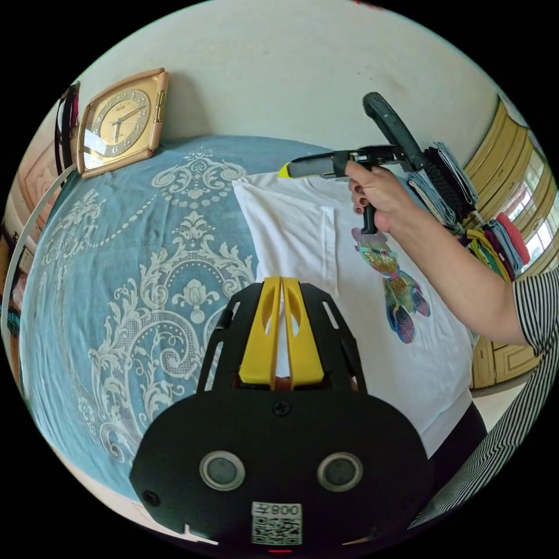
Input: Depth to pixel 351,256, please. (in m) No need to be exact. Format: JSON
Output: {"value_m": 0.28}
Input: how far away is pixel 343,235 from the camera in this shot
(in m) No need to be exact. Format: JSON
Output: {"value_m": 0.30}
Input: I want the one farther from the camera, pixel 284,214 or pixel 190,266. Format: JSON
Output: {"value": "pixel 284,214"}
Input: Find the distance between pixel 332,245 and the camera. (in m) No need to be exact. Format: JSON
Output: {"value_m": 0.28}
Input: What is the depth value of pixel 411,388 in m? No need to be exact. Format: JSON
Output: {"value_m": 0.19}
